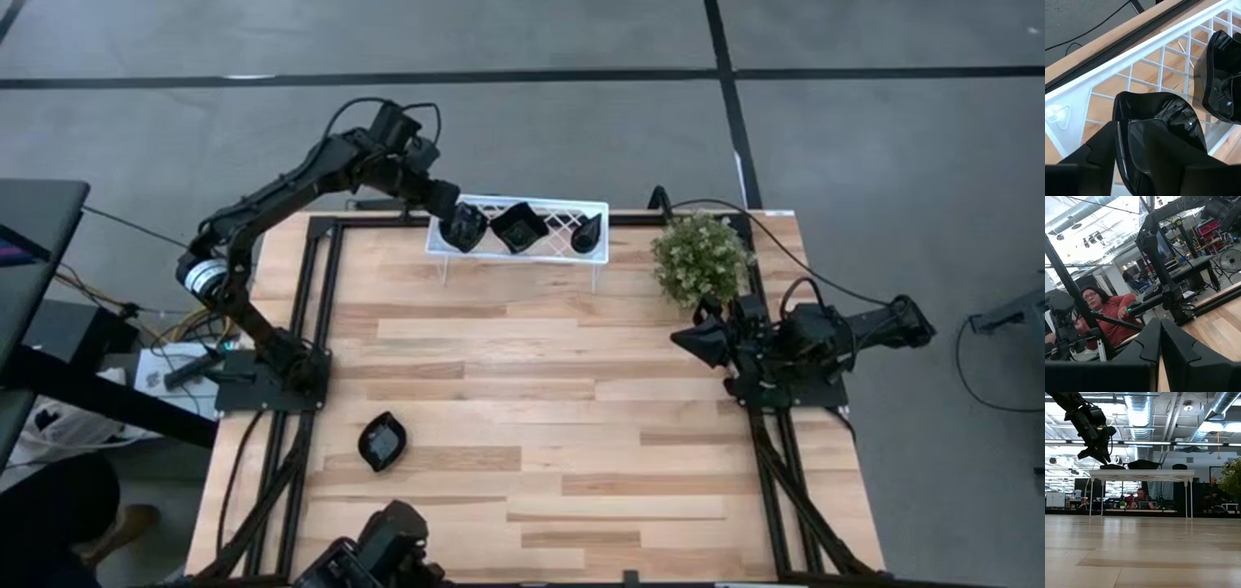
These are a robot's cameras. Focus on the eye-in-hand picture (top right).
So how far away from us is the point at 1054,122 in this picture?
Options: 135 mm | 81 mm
135 mm
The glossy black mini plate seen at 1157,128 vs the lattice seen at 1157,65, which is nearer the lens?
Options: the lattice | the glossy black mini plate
the glossy black mini plate
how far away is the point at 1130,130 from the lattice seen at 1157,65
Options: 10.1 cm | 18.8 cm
10.1 cm
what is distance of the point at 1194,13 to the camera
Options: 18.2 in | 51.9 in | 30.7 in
18.2 in
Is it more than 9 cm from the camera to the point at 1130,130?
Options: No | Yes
Yes
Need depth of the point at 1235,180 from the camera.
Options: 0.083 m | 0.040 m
0.040 m
